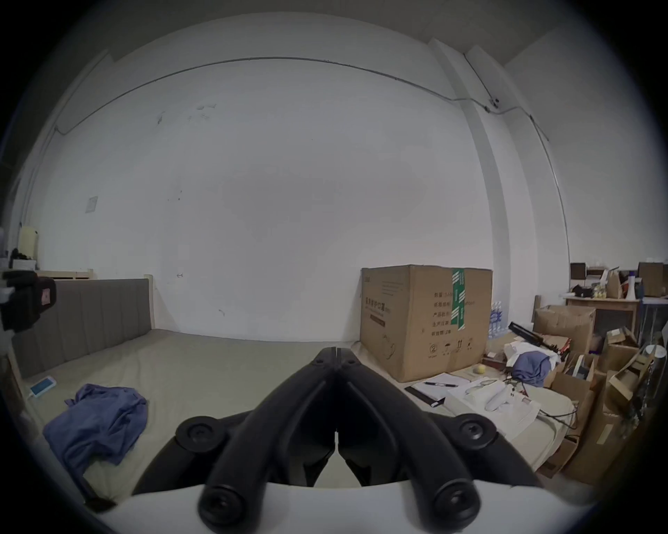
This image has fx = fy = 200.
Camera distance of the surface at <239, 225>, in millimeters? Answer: About 1185 millimeters.
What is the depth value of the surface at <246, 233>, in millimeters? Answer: Roughly 1195 millimeters from the viewpoint.
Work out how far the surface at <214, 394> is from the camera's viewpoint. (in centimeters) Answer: That's 50.7 centimeters.
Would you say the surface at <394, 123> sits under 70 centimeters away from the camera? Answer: No.
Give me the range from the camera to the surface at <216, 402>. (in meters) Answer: 0.466 meters, roughly.
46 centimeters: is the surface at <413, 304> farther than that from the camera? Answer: Yes.
